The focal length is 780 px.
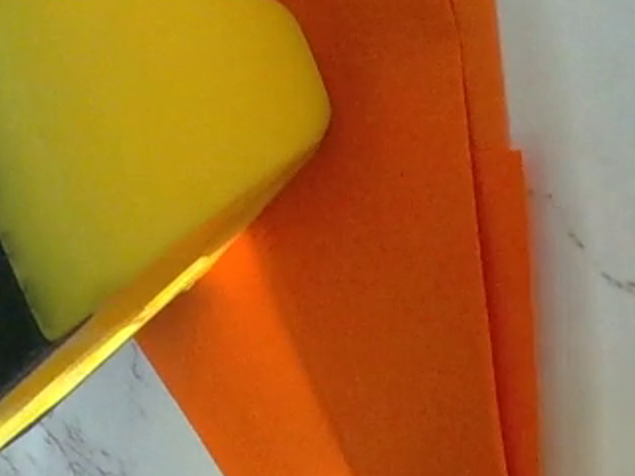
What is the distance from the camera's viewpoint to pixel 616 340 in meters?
0.07

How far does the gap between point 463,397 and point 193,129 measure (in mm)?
39

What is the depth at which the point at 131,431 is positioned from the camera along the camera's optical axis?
140mm

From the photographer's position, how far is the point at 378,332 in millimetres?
89

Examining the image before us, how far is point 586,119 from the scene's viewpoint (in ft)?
0.23

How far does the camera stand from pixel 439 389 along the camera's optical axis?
8.4cm

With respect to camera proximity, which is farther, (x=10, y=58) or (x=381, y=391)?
(x=381, y=391)

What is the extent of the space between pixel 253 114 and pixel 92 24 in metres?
0.02

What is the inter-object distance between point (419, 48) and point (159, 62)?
0.03 meters

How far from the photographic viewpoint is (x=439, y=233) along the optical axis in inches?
3.20

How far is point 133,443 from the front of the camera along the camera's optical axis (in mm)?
140

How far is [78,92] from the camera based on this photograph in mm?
64

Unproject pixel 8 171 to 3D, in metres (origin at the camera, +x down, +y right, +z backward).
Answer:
(-0.005, -0.023, -0.061)

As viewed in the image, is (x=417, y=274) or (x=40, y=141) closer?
(x=40, y=141)

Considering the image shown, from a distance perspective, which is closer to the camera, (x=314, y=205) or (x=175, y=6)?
(x=175, y=6)

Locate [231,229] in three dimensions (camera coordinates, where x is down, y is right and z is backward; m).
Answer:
(-0.001, -0.009, -0.083)

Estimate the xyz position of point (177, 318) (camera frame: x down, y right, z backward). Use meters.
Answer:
(0.012, -0.020, -0.117)

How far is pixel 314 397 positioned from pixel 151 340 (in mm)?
36

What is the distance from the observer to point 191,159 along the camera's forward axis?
0.07 metres

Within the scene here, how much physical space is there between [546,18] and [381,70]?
20mm
